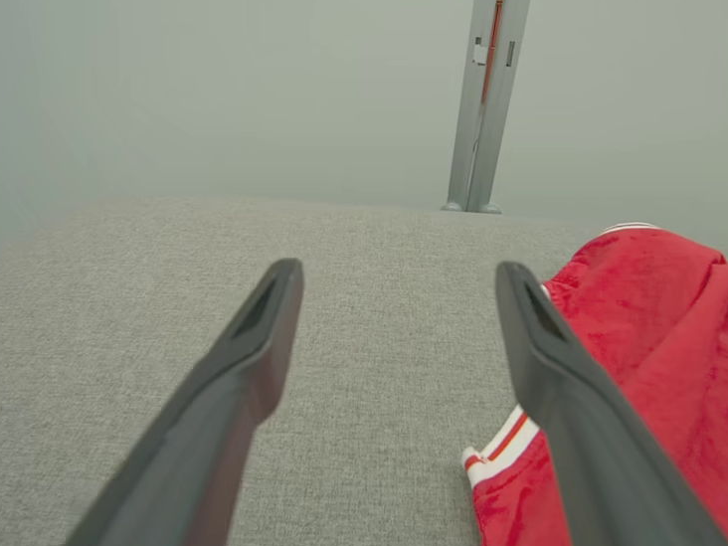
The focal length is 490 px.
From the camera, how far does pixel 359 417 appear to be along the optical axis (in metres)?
0.249

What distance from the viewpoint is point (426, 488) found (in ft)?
0.719

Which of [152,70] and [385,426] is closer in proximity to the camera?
[385,426]

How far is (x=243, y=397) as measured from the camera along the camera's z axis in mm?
78

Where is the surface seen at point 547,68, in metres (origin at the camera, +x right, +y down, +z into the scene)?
(0.273, -0.304, 0.693)

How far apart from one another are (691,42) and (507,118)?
0.932 feet

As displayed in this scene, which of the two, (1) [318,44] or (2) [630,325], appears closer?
(2) [630,325]

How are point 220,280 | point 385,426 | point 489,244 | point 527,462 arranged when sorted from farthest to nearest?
point 489,244 → point 220,280 → point 385,426 → point 527,462

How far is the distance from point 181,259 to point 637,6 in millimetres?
696

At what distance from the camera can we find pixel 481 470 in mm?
208

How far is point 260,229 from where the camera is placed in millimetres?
417

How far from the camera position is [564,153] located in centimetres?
76.2

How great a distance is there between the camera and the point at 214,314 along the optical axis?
1.027 ft

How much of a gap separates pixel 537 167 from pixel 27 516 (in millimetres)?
760

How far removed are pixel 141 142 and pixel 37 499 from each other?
654 millimetres

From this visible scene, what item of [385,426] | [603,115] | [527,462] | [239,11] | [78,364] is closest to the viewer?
[527,462]

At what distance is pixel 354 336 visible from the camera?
0.980ft

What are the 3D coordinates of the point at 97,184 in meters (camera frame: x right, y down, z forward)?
(-0.428, -0.144, 0.790)

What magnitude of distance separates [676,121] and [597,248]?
55.7 centimetres

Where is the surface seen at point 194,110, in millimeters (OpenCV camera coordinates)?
(-255, -246, 731)

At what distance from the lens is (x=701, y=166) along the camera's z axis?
0.768 m

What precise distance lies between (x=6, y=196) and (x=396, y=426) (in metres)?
0.842

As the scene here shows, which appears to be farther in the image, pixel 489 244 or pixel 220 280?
pixel 489 244
